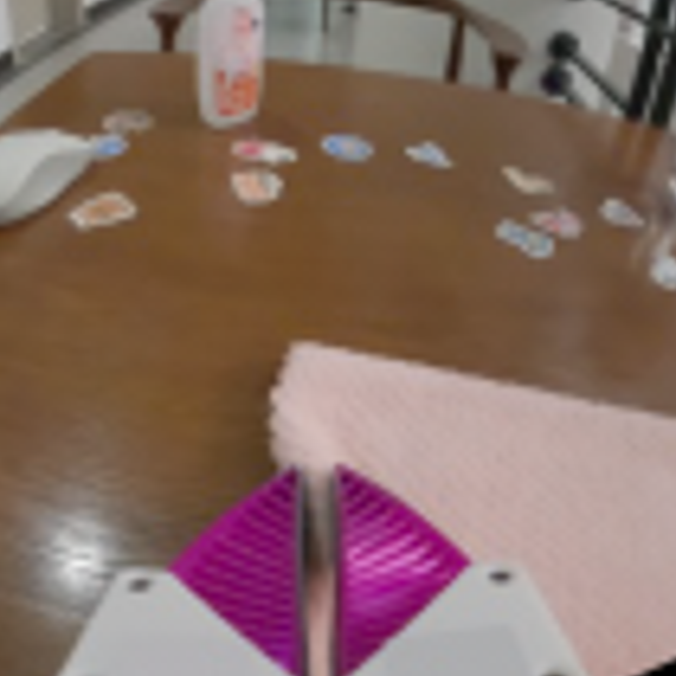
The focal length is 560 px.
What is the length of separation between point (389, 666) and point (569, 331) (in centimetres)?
24.4

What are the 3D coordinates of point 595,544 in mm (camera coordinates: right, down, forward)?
(96, 80, 186)

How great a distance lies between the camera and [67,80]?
47.1cm

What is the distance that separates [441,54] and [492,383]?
1596 millimetres

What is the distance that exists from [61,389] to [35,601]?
3.87 inches

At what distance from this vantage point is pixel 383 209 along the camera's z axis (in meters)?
0.35

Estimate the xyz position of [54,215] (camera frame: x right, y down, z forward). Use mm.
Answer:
(-176, -72, 312)

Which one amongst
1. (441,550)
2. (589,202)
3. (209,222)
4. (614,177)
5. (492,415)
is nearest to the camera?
(441,550)

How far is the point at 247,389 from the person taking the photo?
239mm

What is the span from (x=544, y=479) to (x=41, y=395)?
8.25 inches

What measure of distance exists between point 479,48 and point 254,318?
4.849 feet

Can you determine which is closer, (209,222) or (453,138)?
(209,222)

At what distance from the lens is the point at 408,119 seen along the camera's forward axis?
1.522 feet

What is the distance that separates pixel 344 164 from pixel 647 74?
834mm

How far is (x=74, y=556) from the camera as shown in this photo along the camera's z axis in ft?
0.57

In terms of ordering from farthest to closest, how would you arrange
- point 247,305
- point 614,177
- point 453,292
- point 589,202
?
point 614,177 > point 589,202 > point 453,292 > point 247,305

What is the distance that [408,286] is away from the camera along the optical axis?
301 millimetres

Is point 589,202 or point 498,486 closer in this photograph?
point 498,486

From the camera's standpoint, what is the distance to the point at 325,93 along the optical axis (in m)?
0.49

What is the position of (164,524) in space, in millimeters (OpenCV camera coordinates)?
(-61, 69, 189)

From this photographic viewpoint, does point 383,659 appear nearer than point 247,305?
Yes

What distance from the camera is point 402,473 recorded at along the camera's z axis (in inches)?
8.05

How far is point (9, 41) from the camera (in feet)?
7.50
